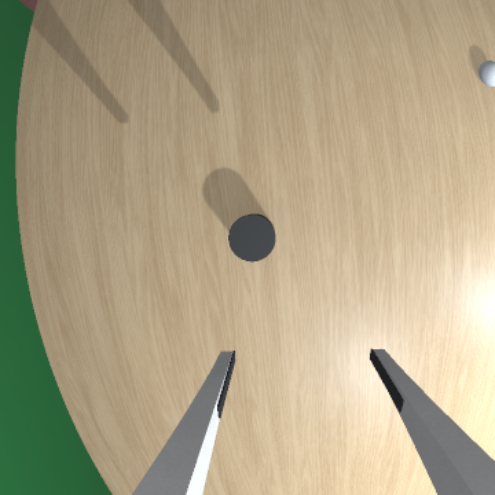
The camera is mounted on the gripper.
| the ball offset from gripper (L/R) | 18.0cm right |
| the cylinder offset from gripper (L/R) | 2.6cm left |
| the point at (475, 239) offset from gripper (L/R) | 16.6cm right |
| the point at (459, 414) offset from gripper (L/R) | 18.9cm right |
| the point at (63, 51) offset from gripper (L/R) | 21.7cm left |
